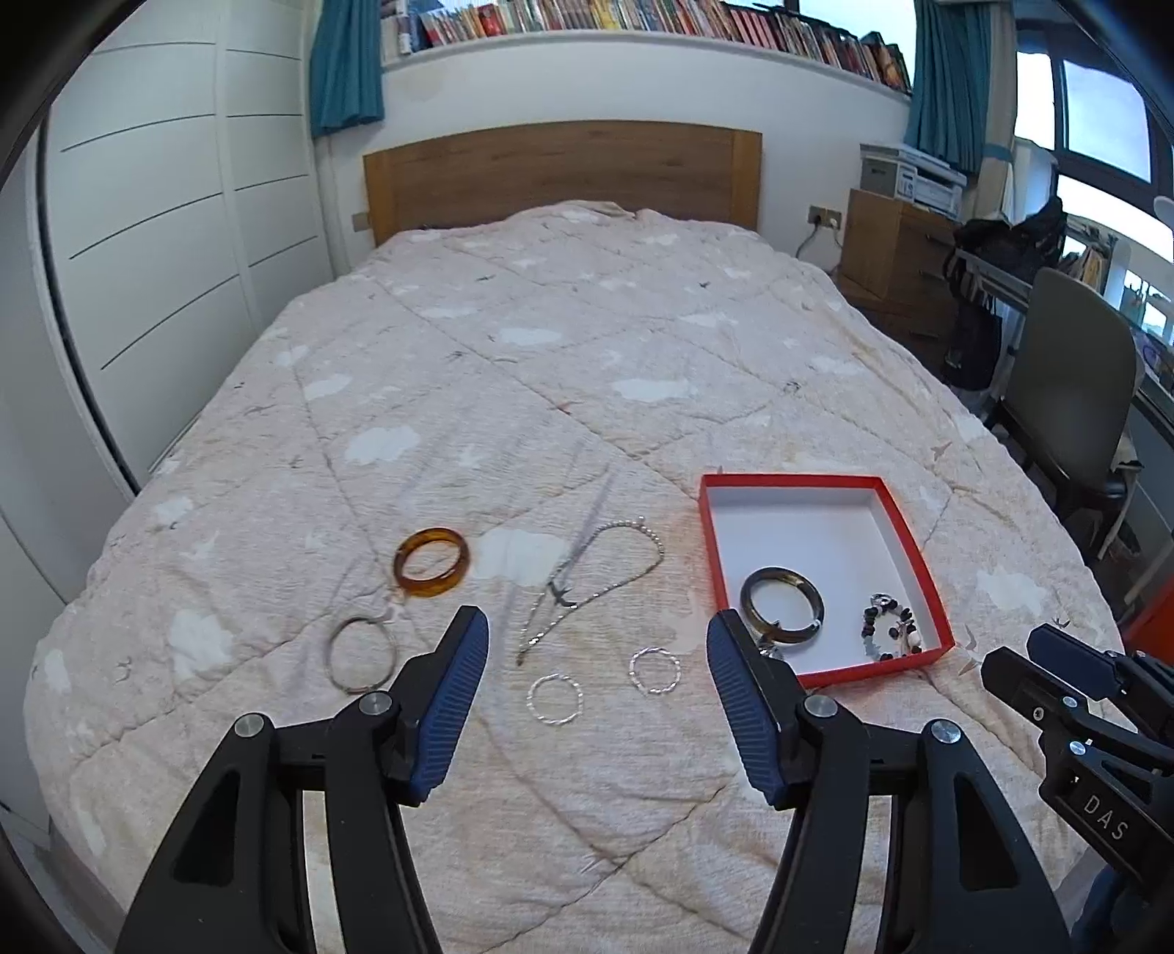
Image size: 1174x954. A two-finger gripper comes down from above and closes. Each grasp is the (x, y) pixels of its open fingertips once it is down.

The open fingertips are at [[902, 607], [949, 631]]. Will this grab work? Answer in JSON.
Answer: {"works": true}

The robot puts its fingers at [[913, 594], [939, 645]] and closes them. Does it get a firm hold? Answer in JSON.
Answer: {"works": false, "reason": "too_narrow"}

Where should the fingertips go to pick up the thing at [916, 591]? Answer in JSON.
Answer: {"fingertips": [[676, 525], [729, 531]]}

